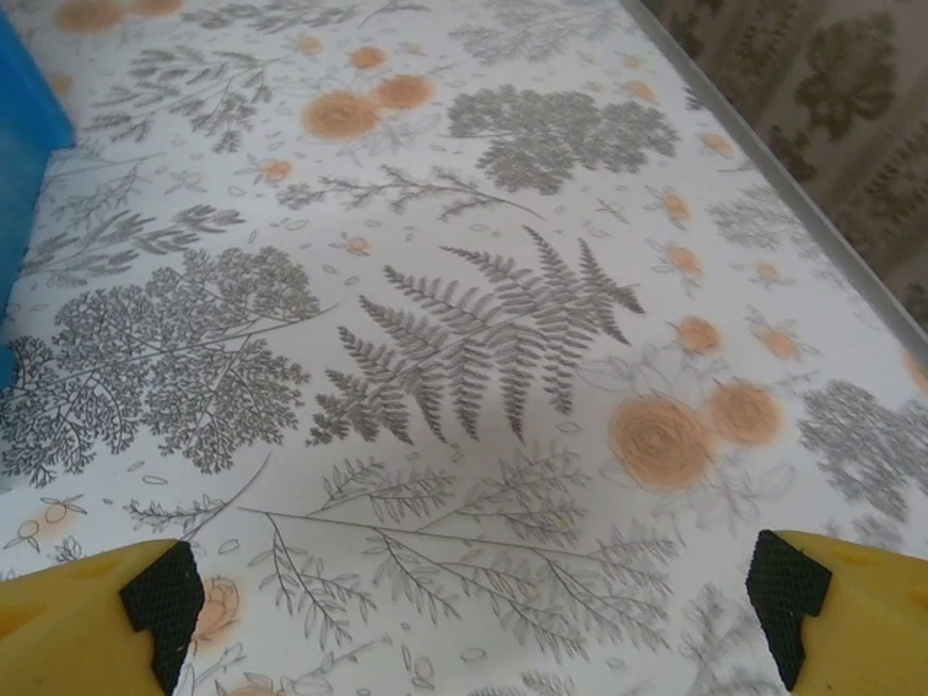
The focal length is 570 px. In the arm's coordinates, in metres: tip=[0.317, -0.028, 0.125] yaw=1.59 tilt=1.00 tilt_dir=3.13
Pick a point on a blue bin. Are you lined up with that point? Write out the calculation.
Blue bin: at (22, 116)
Spot straight below the gripper: (456, 631)
Gap right in the picture ≈ -0.205 m
Gap up in the picture ≈ 0.214 m
Picture right, in the arm's axes = (cos(yaw), sin(yaw)) = (cos(1.59), sin(1.59)) = (-0.019, 1.000)
Picture up, in the arm's axes = (-sin(yaw), cos(yaw)) = (-1.000, -0.019)
Move = gap right * picture right + gap up * picture up = -0.205 * (-0.019, 1.000) + 0.214 * (-1.000, -0.019) = (-0.210, -0.209) m
Target = tip + move = (0.317, -0.028) + (-0.210, -0.209) = (0.107, -0.237) m
Length of the move = sqrt((-0.210)^2 + (-0.209)^2) = 0.296 m
Lined up (within 0.02 m)? 0.296 >= 0.02, so no
